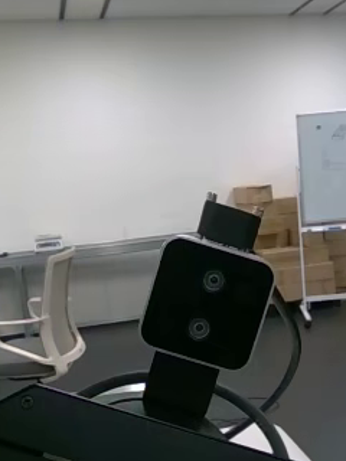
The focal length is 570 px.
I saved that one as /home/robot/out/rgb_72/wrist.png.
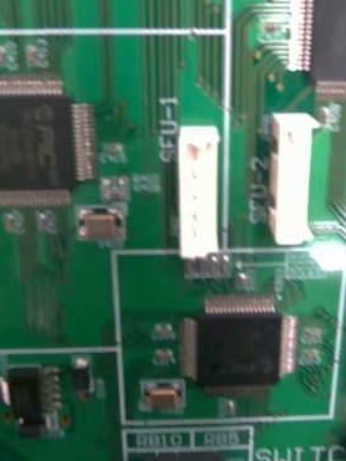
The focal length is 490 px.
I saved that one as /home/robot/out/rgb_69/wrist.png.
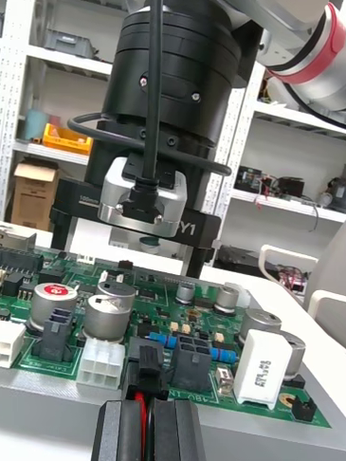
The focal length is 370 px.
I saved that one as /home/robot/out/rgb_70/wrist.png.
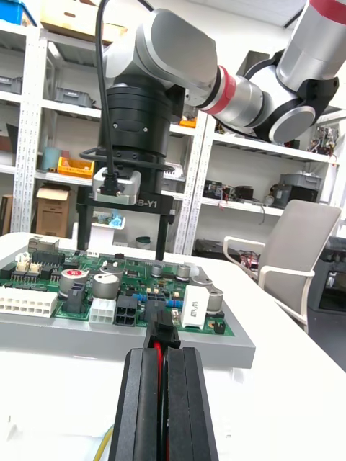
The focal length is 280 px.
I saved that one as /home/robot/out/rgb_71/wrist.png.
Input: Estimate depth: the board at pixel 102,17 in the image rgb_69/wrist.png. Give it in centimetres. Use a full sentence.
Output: The board at pixel 102,17 in the image rgb_69/wrist.png is at a depth of 5 cm.
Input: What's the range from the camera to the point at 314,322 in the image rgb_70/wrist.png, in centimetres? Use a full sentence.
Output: From where the picture was taken, the point at 314,322 in the image rgb_70/wrist.png is about 68 cm away.
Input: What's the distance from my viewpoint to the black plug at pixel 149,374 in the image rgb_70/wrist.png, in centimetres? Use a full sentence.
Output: The range from the camera to the black plug at pixel 149,374 in the image rgb_70/wrist.png is 12 cm.
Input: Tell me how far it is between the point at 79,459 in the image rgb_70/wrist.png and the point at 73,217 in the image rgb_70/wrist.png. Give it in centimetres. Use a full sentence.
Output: A straight line from the point at 79,459 in the image rgb_70/wrist.png to the point at 73,217 in the image rgb_70/wrist.png would be 17 cm long.
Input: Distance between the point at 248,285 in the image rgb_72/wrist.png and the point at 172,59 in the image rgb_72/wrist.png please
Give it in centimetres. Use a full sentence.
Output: A straight line from the point at 248,285 in the image rgb_72/wrist.png to the point at 172,59 in the image rgb_72/wrist.png would be 509 cm long.
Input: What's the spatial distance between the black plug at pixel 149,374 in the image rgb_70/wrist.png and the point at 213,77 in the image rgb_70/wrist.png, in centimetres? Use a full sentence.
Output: The distance separating the black plug at pixel 149,374 in the image rgb_70/wrist.png and the point at 213,77 in the image rgb_70/wrist.png is roughly 20 cm.
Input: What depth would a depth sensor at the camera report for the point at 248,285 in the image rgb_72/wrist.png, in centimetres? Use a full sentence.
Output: The distance from the camera to the point at 248,285 in the image rgb_72/wrist.png comes out to 20 cm.
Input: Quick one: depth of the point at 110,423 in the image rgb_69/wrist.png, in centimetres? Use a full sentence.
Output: Seen from the camera, the point at 110,423 in the image rgb_69/wrist.png lies at a depth of 6 cm.
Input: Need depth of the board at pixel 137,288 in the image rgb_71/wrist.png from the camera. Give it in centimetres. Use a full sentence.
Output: The scene depth at the board at pixel 137,288 in the image rgb_71/wrist.png is 24 cm.
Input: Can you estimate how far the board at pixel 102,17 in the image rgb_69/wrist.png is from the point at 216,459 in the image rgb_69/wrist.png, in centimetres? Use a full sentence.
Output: As the crow flies, the point at 216,459 in the image rgb_69/wrist.png to the board at pixel 102,17 in the image rgb_69/wrist.png is 5 cm.
